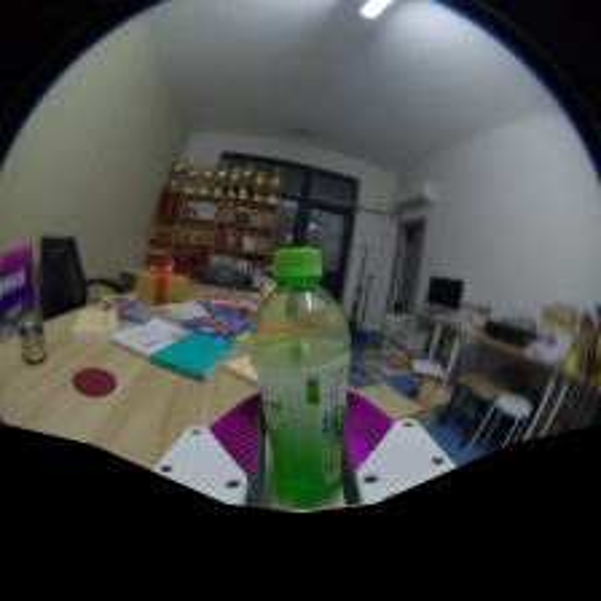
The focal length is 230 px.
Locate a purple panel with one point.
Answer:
(14, 280)

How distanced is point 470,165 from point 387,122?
44.81 inches

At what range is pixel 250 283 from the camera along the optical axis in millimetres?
2910

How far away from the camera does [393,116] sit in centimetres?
194.6

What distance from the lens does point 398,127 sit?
214.4 centimetres

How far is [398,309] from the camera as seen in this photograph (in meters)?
3.935

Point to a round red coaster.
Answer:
(95,385)

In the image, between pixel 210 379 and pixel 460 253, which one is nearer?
pixel 210 379

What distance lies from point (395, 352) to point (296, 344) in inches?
90.55

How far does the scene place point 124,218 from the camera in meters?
1.962

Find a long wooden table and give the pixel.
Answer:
[81,403]

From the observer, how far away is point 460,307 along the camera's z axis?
204.2 centimetres

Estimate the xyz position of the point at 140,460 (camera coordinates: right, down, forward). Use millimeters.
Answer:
(-167, 167, 149)

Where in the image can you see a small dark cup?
[33, 342]

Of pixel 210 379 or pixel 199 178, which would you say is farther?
pixel 199 178

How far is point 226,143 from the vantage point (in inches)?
118.01

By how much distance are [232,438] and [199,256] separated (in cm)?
329.7

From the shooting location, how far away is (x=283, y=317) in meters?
0.102

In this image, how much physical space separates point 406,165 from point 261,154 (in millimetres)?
2367

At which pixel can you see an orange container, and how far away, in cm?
(159, 280), 73.3 cm

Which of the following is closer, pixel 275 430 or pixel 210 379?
pixel 275 430

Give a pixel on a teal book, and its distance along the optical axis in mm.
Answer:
(194, 352), 438 mm

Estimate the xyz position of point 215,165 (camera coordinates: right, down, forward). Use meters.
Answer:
(-1.341, -2.093, 3.041)
